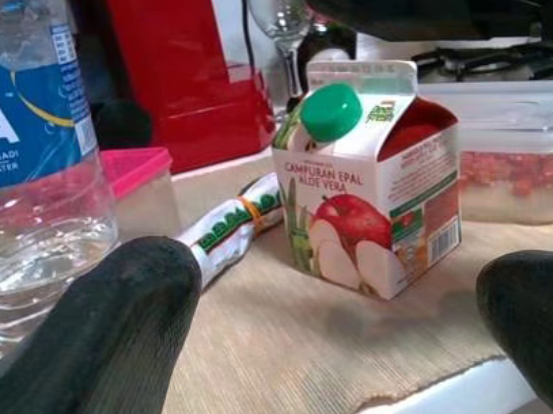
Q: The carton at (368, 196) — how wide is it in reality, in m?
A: 0.089
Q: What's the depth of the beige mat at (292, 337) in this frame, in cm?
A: 24.7
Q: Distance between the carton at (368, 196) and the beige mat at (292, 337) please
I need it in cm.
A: 7.1
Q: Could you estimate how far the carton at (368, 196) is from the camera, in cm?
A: 24.5
